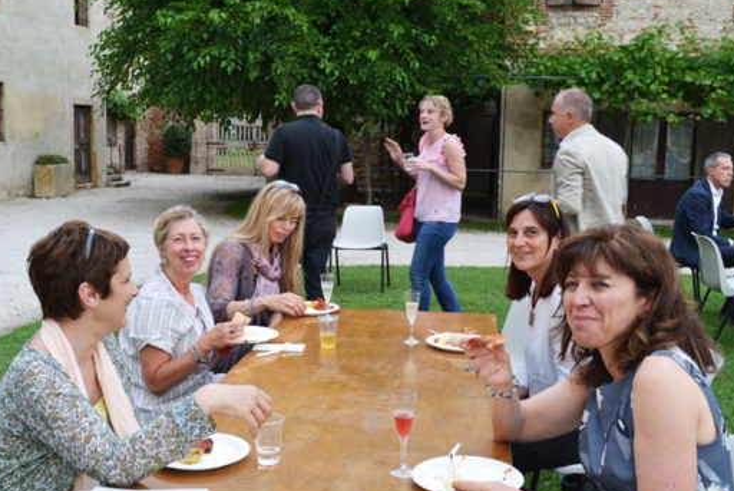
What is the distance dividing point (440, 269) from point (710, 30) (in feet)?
41.0

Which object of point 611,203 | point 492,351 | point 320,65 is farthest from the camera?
point 320,65

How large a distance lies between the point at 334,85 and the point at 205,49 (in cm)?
225

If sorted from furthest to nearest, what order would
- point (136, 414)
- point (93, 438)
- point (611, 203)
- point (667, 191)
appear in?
point (667, 191) → point (611, 203) → point (136, 414) → point (93, 438)

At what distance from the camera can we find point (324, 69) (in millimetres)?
14372

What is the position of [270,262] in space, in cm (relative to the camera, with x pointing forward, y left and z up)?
(444, 51, -9)

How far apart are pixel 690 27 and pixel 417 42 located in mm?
5426

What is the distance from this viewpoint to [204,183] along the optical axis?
27.6 m

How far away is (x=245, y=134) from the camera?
3324 cm

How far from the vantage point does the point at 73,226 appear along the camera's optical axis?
7.46 ft

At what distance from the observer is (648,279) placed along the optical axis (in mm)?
2077

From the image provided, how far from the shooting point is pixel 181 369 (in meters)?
3.22

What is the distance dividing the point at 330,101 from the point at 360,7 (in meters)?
1.66

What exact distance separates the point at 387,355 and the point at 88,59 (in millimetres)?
21317

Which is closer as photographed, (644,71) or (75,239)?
(75,239)

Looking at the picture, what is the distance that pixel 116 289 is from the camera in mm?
2256

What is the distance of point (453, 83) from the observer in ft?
52.5

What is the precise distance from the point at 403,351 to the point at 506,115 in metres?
14.2

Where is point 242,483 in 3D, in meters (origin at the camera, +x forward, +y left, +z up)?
(2.03, 0.30, -0.58)

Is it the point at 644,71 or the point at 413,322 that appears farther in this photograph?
the point at 644,71

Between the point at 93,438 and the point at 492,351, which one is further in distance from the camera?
the point at 492,351

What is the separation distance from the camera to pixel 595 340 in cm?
209

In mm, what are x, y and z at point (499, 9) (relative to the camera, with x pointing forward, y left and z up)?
(16158, -2438, 4362)
